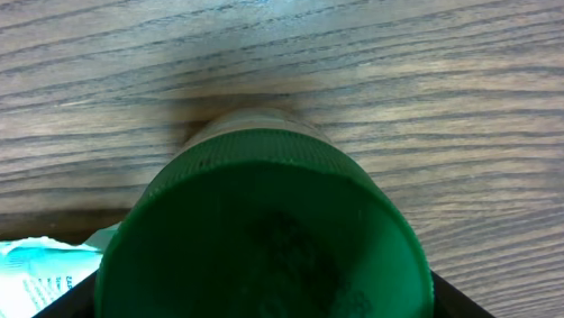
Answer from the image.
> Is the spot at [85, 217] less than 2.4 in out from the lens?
no
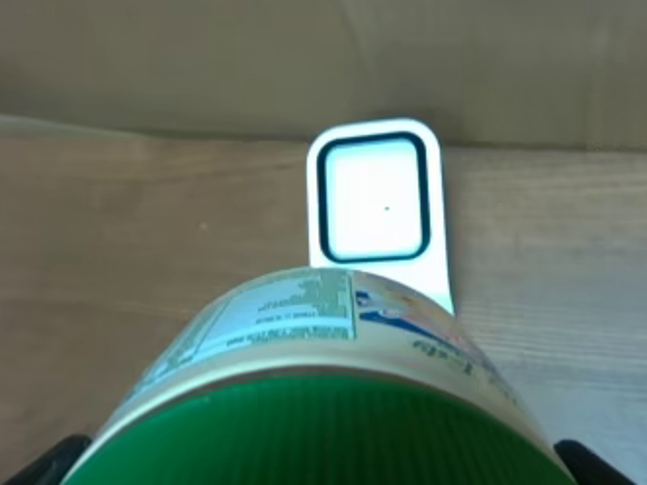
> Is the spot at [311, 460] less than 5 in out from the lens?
yes
